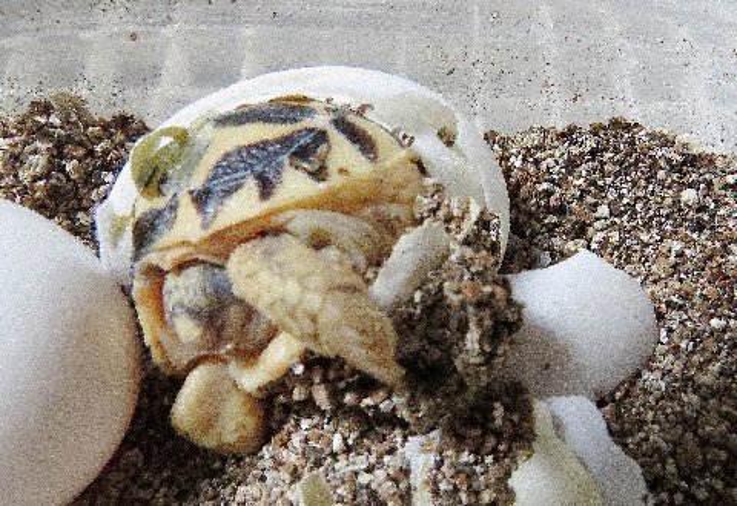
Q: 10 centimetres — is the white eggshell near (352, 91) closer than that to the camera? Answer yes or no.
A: no
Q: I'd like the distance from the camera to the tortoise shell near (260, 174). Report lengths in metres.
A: about 0.134 metres
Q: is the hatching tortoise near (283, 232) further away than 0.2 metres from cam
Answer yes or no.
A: no
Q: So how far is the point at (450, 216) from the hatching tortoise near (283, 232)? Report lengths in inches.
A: about 0.6 inches
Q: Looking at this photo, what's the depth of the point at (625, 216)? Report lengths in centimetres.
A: about 16.7 centimetres
